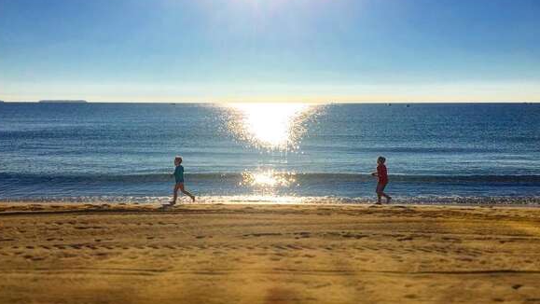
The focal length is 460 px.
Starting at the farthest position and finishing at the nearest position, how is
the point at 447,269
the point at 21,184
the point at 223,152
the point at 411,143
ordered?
the point at 411,143
the point at 223,152
the point at 21,184
the point at 447,269

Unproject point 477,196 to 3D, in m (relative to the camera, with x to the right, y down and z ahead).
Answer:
(9.46, 2.03, 21.09)

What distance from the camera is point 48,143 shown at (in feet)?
160

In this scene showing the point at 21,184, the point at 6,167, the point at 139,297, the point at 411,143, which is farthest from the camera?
the point at 411,143

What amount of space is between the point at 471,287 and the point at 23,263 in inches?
313

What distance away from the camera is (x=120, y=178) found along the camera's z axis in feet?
85.0

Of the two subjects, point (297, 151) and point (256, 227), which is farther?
point (297, 151)

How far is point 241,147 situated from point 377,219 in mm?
34909

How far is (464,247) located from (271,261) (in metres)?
4.25

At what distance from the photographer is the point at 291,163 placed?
3408cm

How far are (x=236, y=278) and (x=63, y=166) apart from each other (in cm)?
2616

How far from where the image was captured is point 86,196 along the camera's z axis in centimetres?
2104

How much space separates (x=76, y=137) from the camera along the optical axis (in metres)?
56.9

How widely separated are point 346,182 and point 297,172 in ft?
15.6

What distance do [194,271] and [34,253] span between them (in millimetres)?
3595

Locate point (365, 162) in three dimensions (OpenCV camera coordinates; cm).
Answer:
(702, 79, 3412)

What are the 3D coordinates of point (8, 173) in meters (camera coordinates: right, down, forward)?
(-15.19, 1.28, 27.01)

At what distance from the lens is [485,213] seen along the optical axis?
1440 centimetres

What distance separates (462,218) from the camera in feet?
43.1

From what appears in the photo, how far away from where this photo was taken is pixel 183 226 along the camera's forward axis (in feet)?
38.9

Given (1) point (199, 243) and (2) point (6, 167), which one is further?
(2) point (6, 167)

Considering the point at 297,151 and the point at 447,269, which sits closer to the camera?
the point at 447,269

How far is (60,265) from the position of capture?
336 inches
